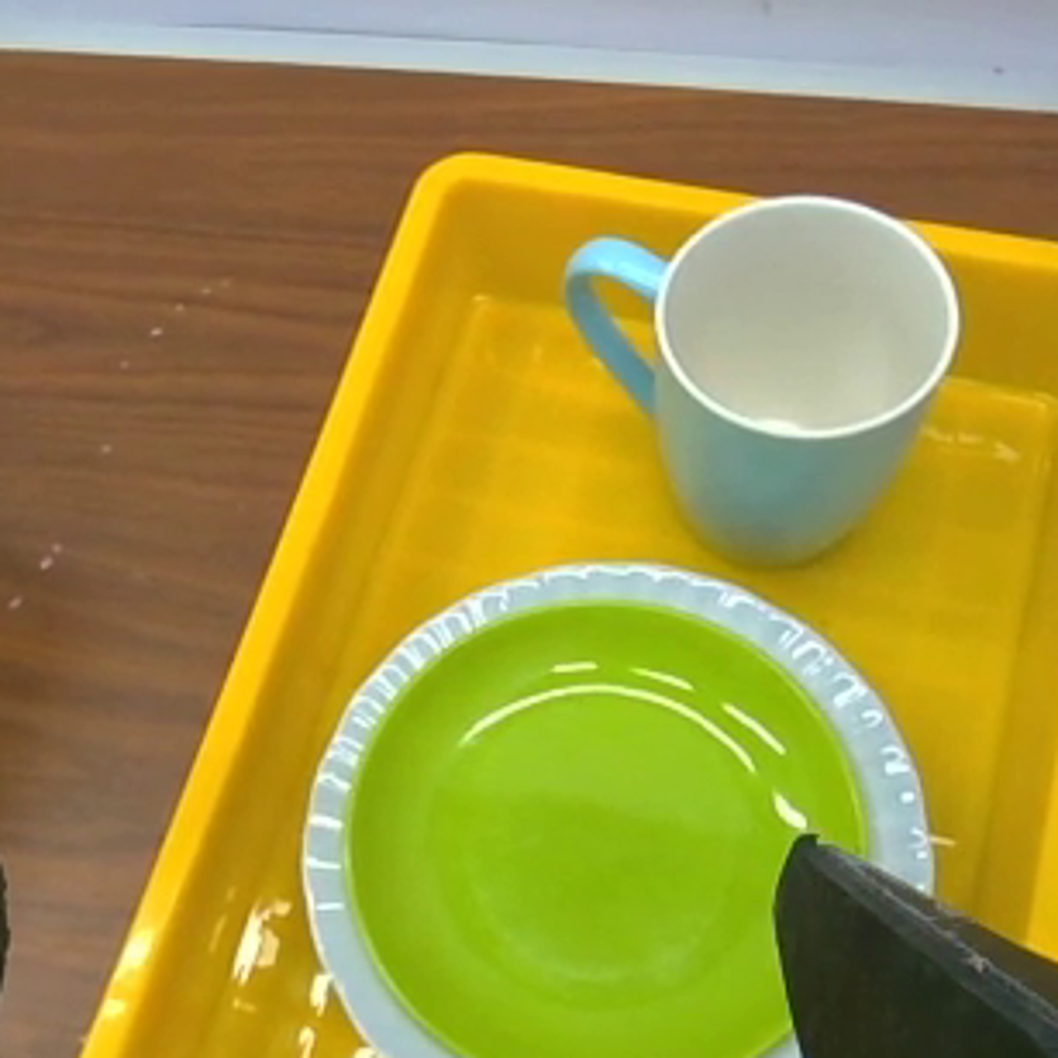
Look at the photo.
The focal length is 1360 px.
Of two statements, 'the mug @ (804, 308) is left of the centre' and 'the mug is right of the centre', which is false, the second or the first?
the first
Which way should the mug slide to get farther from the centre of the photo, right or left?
right
